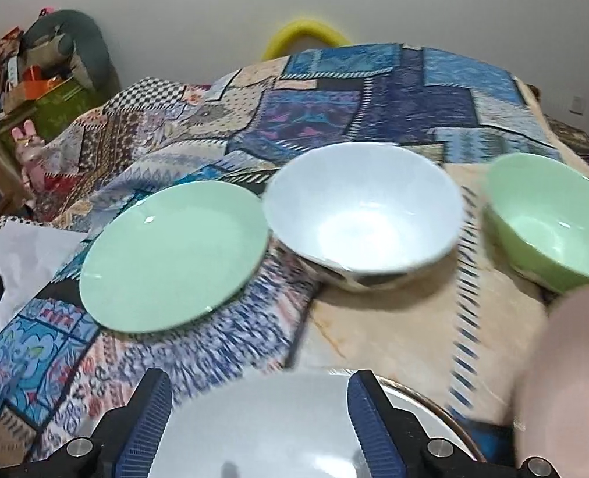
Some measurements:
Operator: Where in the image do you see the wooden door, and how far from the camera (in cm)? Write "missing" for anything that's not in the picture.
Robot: missing
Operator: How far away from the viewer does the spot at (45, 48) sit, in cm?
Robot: Approximately 119.4 cm.
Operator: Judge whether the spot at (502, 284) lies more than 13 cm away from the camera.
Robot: Yes.
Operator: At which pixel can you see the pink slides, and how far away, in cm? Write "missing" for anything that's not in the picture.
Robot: missing
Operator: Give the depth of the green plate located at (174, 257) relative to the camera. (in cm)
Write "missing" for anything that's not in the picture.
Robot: Approximately 31.7 cm.
